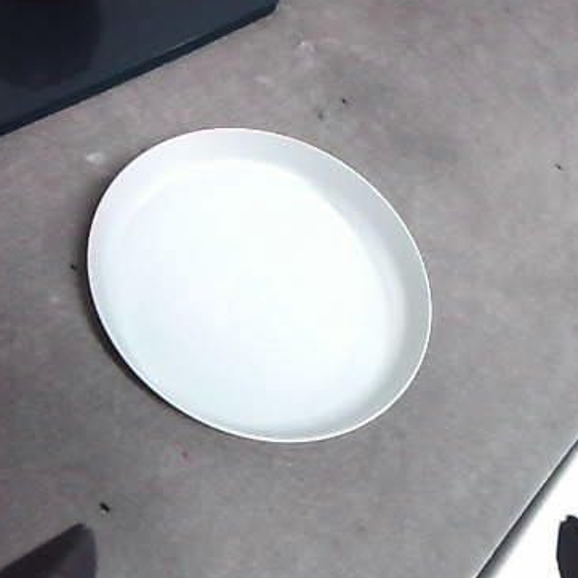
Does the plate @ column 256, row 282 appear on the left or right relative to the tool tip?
left

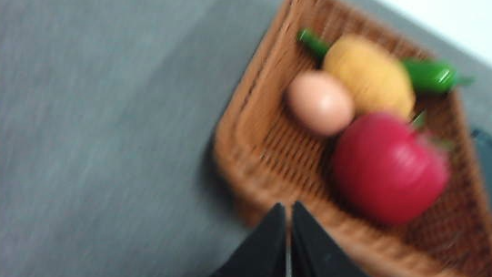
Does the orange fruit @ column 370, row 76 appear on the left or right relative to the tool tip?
right

